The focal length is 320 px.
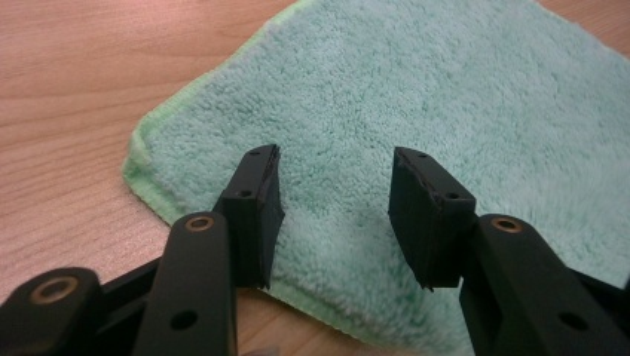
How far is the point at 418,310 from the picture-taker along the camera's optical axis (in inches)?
3.72

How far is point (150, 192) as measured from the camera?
0.09 meters

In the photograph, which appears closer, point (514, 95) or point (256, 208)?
point (256, 208)

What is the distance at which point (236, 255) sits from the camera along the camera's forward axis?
0.07 meters

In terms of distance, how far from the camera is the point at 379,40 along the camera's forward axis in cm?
15.0

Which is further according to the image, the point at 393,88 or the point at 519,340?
the point at 393,88

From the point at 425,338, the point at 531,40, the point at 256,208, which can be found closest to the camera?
the point at 256,208

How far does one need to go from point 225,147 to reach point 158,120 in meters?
0.02

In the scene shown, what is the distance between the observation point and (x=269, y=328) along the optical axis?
94 mm

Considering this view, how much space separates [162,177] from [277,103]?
0.149 feet

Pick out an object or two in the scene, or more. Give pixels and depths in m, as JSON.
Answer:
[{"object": "cloth", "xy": [447, 97], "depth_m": 0.149}]

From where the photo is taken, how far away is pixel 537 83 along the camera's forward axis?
17.6 cm

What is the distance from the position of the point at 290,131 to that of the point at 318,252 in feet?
0.14

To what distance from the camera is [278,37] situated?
0.418 ft

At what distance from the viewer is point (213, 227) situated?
0.07 m

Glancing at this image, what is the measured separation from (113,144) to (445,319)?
117 mm

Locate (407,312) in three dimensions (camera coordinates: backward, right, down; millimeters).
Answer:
(-93, 28, 39)

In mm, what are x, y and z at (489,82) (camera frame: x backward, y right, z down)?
(-164, 91, -49)
